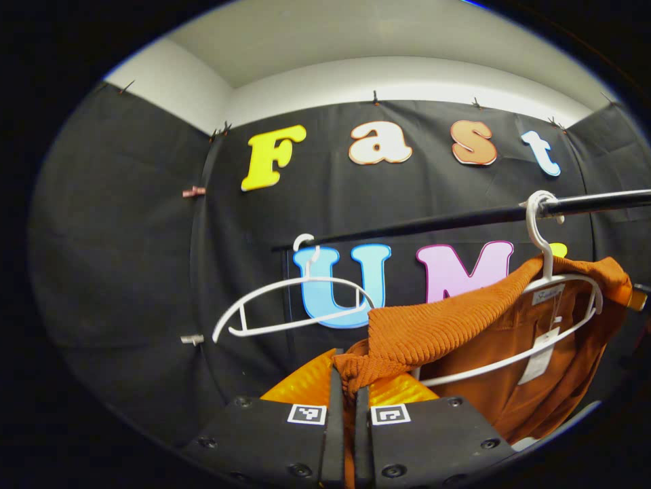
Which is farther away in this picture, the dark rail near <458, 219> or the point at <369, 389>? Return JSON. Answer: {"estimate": "dark rail near <458, 219>"}
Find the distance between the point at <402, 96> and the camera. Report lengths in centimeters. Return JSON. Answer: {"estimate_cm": 79.4}
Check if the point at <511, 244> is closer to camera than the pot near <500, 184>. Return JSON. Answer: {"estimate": null}
